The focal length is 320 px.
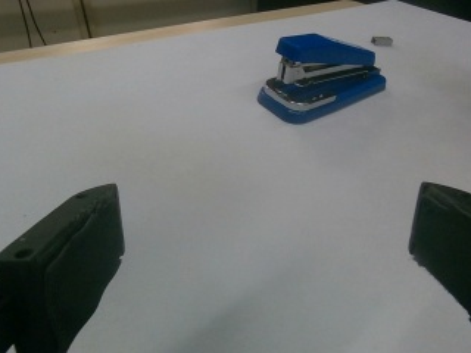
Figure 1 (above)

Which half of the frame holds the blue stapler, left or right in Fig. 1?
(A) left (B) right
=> B
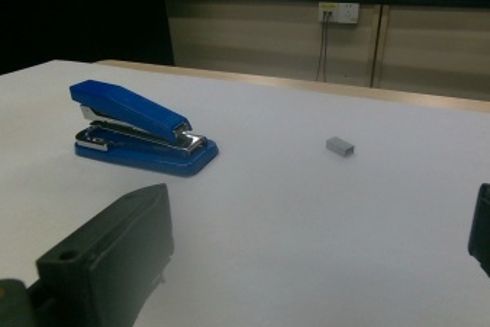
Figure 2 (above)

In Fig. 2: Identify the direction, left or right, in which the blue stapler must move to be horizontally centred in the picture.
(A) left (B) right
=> B
